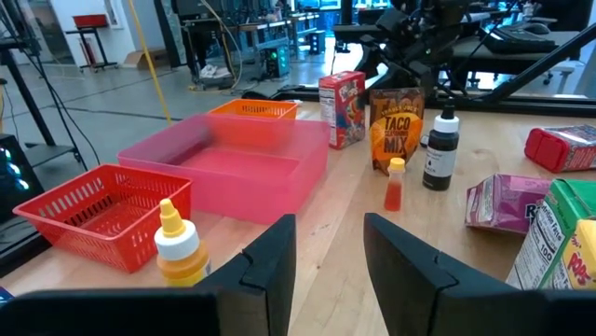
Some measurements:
In a horizontally flipped, selfie-style version of this photo, is the dark bottle at <440, 150> on the left or right?

Left.

If someone denied that the tiny orange bottle at <396, 185> is farther from the camera than the yellow-capped bottle at <178, 246>, would they be wrong or right?

Wrong.

Suppose the picture is drawn on a screen starting at its bottom row. Which shows up first, the yellow-capped bottle at <178, 246> or the taco mix packet at <396, 126>?

The yellow-capped bottle.

If the tiny orange bottle at <396, 185> and the yellow-capped bottle at <178, 246> were accidentally swapped, on which side of the tiny orange bottle at <396, 185> would the yellow-capped bottle at <178, 246> then be, right or left?

Right.

If your eyes travel down the frame, which of the yellow-capped bottle at <178, 246> or the taco mix packet at <396, 126> is the final one they meet?

The yellow-capped bottle.

If the yellow-capped bottle at <178, 246> were pulled directly toward the tiny orange bottle at <396, 185>, would it move to the left or right in the image?

Right.

